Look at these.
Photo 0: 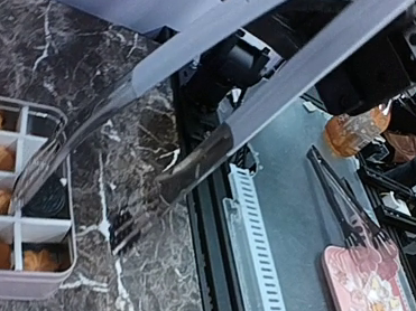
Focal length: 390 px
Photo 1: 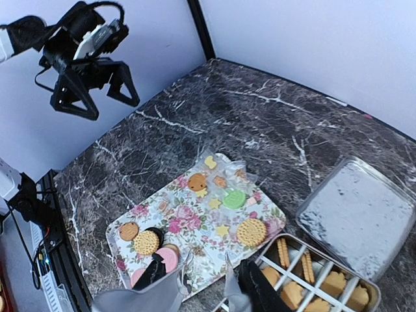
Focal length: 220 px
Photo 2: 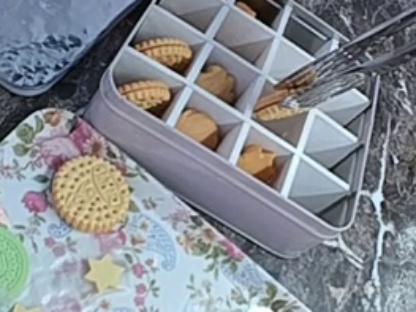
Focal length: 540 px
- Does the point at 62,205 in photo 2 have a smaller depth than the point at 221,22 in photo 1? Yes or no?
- yes
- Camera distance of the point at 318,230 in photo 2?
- around 13.0 inches
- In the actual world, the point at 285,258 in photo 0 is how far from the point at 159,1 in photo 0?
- around 20.4 inches
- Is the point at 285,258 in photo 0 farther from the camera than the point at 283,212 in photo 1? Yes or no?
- yes
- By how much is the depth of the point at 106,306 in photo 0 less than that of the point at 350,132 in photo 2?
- 2.1 inches
